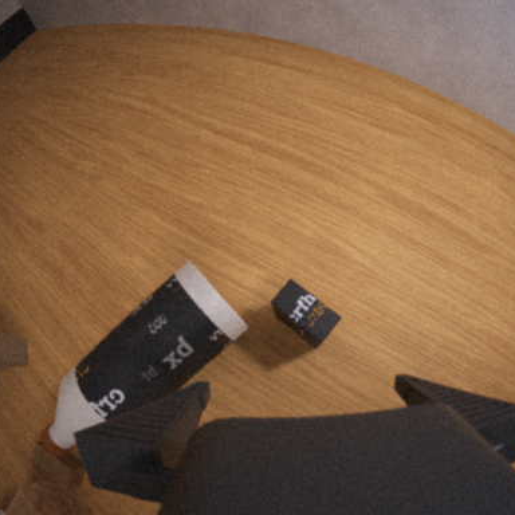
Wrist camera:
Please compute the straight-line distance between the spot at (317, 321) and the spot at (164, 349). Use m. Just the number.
0.104
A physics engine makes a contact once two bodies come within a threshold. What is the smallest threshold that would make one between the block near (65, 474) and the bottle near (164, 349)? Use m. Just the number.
0.014
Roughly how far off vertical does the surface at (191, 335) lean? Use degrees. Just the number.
55
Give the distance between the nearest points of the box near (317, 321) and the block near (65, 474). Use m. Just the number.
0.244
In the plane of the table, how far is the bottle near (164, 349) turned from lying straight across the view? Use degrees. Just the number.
42
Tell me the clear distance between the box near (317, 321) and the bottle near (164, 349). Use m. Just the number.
0.023
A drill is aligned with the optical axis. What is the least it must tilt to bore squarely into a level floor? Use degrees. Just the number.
22
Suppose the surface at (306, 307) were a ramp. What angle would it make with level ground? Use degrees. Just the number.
0
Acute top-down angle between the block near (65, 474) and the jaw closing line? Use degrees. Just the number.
19
